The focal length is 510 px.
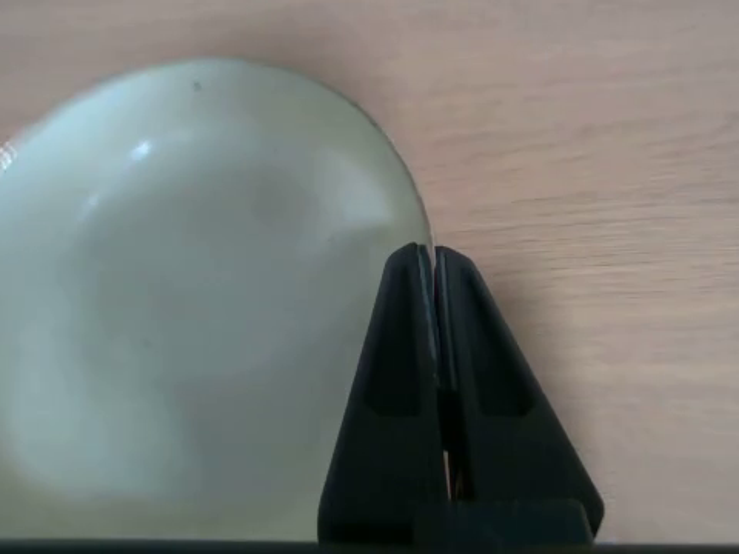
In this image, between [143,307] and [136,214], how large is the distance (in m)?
0.031

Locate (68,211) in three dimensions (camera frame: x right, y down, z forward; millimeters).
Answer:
(-101, -22, 172)

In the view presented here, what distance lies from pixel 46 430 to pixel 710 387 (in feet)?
0.683

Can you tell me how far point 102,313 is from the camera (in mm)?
172

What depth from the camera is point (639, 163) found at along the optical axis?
17.6 cm

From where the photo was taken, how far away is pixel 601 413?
0.148 meters

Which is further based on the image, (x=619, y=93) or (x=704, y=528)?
(x=619, y=93)

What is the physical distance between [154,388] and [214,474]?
35mm

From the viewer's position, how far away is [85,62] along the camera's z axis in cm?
22.8

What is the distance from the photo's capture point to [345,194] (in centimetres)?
16.2

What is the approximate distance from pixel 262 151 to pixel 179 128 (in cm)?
2.9

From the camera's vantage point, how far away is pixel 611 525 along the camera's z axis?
14.0cm

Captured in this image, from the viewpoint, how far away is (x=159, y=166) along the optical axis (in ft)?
0.559

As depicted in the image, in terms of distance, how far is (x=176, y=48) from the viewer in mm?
223

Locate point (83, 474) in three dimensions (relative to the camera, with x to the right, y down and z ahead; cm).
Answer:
(-9.1, 6.3, 16.3)

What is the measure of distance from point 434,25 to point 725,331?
154 millimetres

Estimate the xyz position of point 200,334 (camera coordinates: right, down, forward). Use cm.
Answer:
(-5.5, 1.9, 16.9)

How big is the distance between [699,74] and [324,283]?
0.524 feet

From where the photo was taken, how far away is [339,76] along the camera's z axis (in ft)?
0.672
